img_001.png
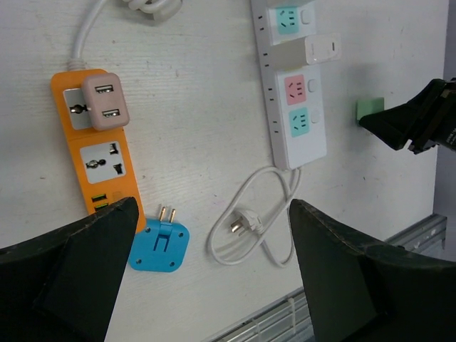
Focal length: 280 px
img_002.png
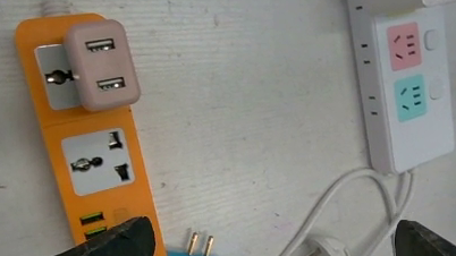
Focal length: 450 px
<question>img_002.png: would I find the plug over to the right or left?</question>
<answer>left</answer>
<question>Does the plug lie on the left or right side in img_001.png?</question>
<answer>left</answer>
